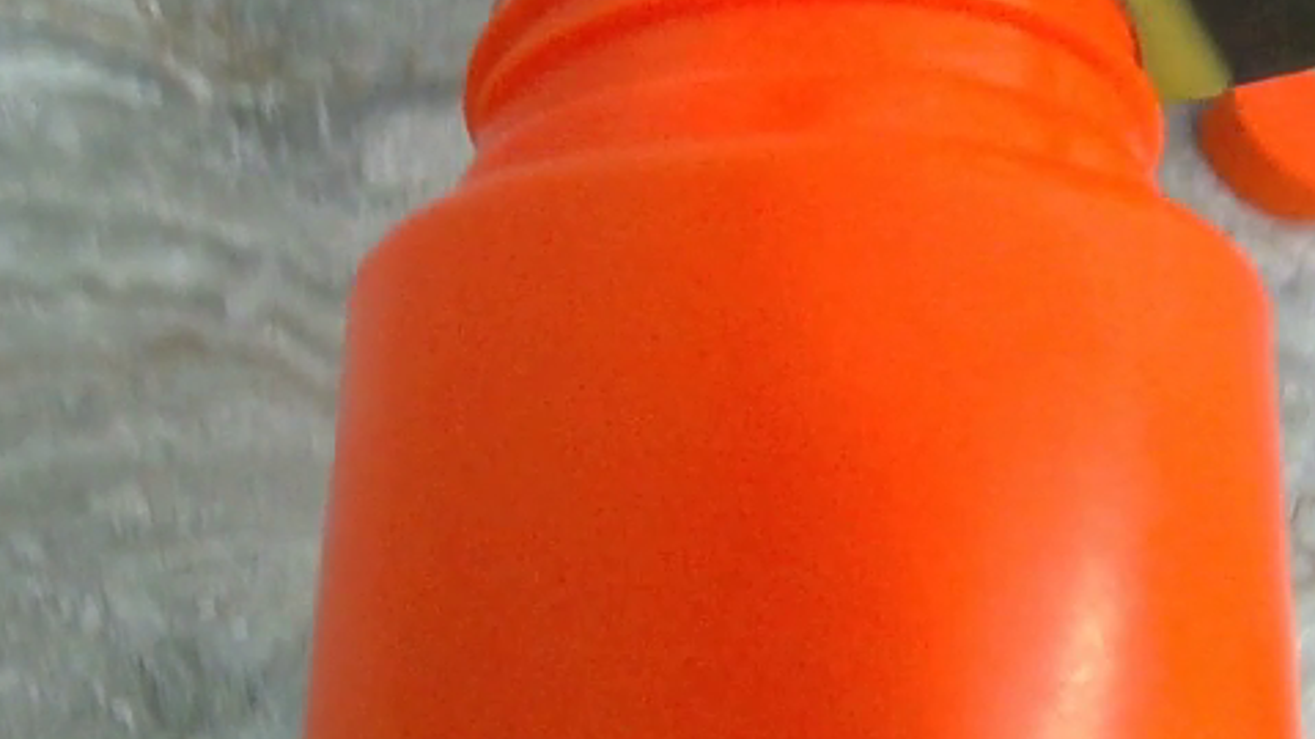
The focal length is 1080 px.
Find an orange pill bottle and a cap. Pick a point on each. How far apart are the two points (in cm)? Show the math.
Orange pill bottle: pixel (794, 545), depth ≈ 4.9 cm
Cap: pixel (1291, 138), depth ≈ 30.9 cm
Gap across the image ≈ 17.9 cm
Depth gap = 30.9 - 4.9 = 26.0 cm
Distance = √(gap across the image² + depth gap²) = √(17.9² + 26.0²) = 31.6 cm
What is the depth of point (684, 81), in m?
0.06
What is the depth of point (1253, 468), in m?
0.06
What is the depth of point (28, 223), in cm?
21.4
